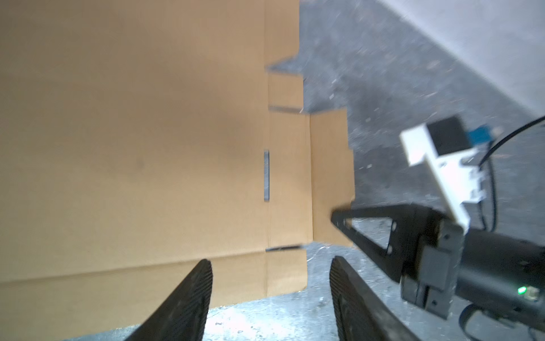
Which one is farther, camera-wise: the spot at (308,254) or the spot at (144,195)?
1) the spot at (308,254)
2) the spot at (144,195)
1
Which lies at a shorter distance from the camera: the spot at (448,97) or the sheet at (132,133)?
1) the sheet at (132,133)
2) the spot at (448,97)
1
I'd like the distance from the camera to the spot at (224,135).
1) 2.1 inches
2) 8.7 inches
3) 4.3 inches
2
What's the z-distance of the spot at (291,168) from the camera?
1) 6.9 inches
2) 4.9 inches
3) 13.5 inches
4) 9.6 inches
4
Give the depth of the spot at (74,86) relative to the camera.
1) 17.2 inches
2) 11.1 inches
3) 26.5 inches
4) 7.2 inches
4
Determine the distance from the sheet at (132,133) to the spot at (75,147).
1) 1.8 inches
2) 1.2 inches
1
